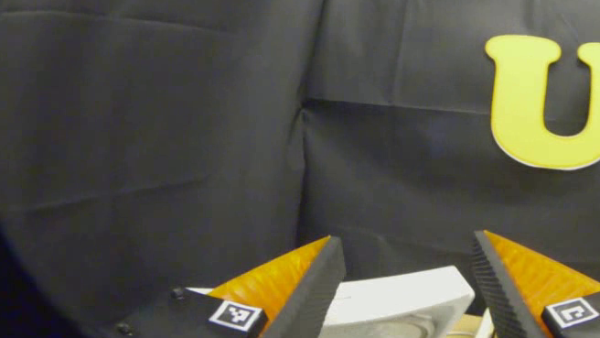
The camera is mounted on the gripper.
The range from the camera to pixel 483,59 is 0.529 meters.
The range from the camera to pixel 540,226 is 0.496 meters.
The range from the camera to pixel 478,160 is 0.571 meters.
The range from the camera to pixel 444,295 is 0.208 meters.
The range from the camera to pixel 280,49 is 0.758 meters.
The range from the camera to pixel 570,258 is 0.450 meters.
